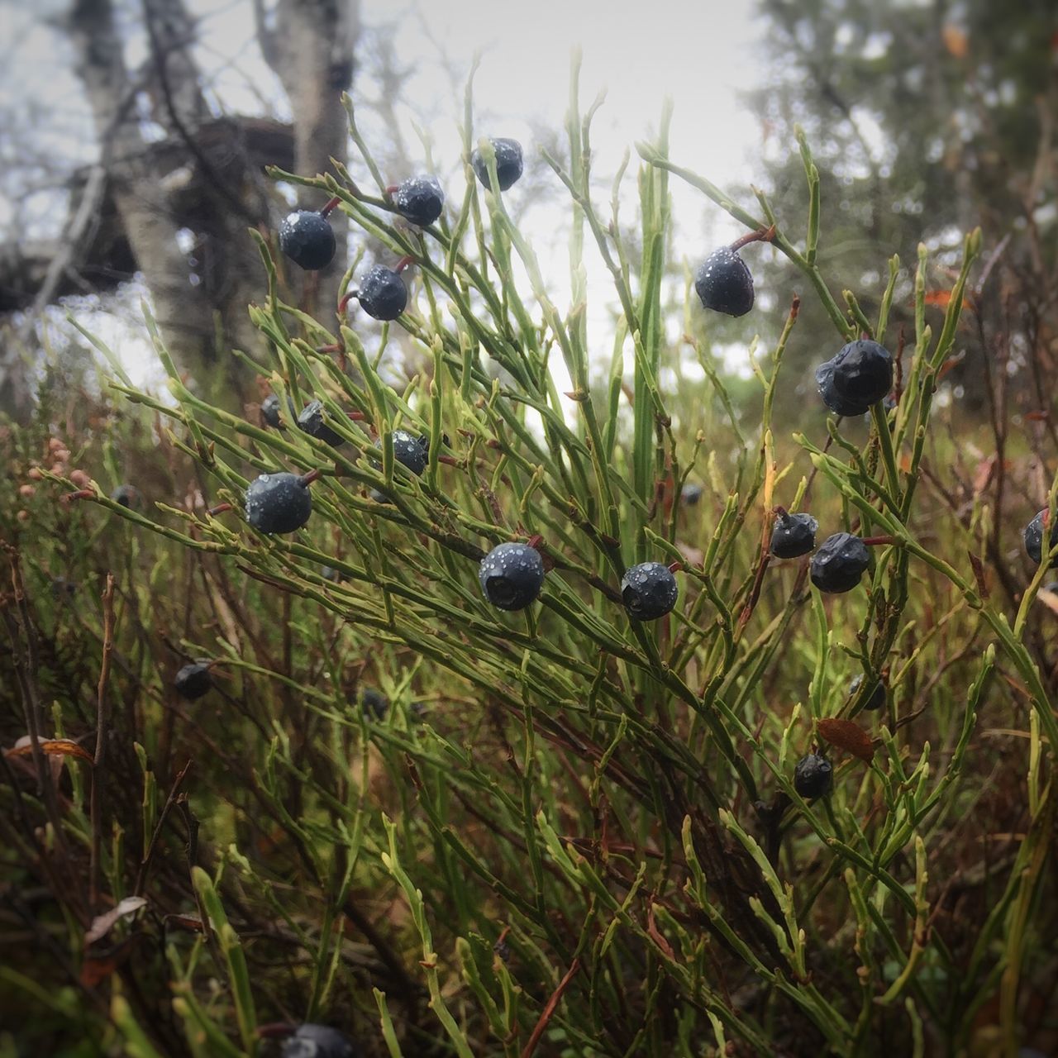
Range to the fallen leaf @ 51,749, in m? 0.156
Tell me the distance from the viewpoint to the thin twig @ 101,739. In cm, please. 14.0
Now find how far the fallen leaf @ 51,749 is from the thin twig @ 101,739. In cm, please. 2.2
